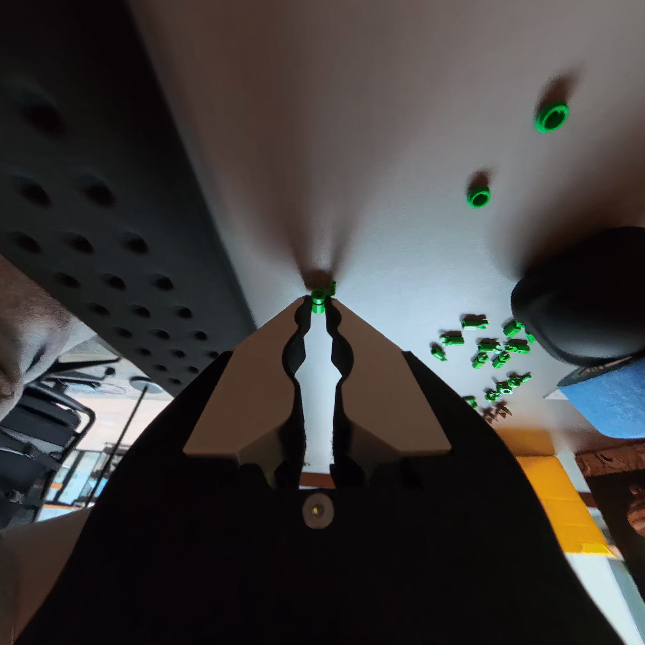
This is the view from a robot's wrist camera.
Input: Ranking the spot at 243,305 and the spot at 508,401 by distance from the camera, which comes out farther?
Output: spot at 508,401
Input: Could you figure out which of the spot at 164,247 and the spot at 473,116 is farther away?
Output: spot at 164,247
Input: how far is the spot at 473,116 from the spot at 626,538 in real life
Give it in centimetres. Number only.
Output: 46.3
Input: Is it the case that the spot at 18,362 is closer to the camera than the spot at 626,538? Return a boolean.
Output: True
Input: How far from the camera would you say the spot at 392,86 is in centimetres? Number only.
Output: 8.2
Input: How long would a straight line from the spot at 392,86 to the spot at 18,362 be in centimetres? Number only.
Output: 29.5
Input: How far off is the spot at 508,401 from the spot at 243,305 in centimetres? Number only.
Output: 24.8
